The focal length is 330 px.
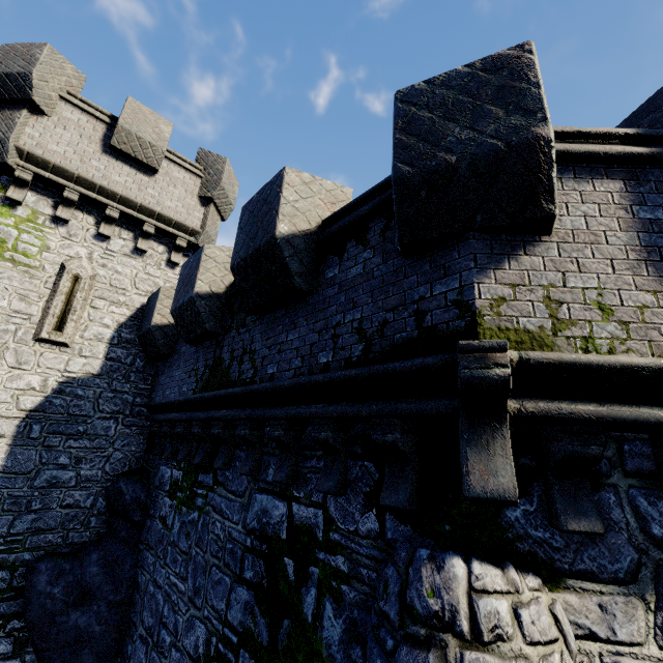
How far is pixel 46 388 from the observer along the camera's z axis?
27.1 feet

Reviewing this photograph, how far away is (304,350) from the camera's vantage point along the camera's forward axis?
4.52m

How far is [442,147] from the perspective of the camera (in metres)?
3.17

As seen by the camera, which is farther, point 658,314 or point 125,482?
point 125,482

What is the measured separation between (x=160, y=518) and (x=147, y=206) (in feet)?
29.0

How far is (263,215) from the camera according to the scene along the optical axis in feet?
16.3

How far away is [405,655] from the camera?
246 cm

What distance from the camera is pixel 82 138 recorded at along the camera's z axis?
31.2ft

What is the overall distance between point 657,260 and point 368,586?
4.13 metres

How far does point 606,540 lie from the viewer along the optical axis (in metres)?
2.84

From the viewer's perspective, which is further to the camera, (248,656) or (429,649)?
(248,656)

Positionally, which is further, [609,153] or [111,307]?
[111,307]

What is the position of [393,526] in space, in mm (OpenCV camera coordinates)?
(630, 1996, 3389)

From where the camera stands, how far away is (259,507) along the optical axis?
514 centimetres

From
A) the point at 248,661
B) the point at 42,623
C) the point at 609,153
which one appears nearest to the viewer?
the point at 609,153

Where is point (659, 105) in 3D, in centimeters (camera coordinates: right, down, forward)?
(889, -614, 899)

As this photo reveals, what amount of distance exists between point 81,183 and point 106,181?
0.62 metres

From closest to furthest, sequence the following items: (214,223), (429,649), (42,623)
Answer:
(429,649) → (42,623) → (214,223)

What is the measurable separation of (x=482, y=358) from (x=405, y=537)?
2.03m

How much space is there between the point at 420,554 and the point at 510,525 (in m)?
0.83

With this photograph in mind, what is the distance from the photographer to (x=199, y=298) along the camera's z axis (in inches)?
264

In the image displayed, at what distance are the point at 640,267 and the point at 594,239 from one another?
0.44m

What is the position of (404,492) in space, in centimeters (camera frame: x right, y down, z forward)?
(70, 155, 319)
